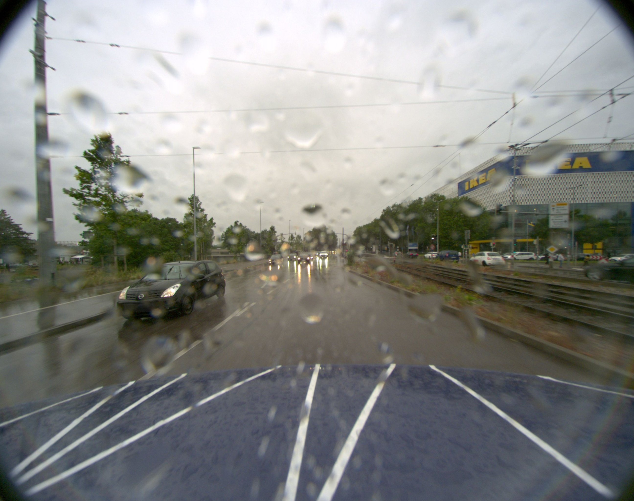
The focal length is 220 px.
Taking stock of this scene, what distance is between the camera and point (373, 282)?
1082 cm

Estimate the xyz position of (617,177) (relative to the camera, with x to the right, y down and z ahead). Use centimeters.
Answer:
(8488, -2136, 6322)

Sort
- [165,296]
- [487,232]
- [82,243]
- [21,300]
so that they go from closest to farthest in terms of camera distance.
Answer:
[165,296], [21,300], [487,232], [82,243]

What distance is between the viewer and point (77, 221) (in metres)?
11.9

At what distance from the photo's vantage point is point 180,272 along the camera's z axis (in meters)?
7.48

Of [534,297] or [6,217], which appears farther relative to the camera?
[6,217]

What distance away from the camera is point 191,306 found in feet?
20.2

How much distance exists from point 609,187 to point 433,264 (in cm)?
8147

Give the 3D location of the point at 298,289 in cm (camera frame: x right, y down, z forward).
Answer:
(-89, 163, 1014)

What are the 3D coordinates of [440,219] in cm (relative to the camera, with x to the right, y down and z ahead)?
(3399, -942, 6209)

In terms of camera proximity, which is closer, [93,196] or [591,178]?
[93,196]

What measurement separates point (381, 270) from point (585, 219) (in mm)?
62036

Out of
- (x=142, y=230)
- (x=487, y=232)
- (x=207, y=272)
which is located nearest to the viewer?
(x=207, y=272)

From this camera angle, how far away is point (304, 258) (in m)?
33.5

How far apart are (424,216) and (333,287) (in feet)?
241

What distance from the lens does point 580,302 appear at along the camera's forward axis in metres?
7.78

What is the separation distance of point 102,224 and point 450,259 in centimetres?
3317

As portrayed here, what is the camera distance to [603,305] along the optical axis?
23.4ft

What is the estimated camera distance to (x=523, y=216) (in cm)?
2236

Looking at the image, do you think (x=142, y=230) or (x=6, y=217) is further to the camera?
(x=6, y=217)

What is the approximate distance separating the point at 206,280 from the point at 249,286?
4.68 m

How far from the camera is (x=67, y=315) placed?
6.45 m

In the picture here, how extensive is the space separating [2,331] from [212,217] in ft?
70.1
